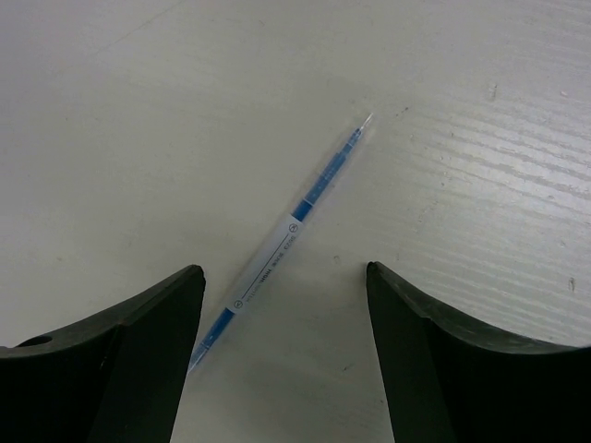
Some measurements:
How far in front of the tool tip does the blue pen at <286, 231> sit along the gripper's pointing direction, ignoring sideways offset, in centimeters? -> 1.8
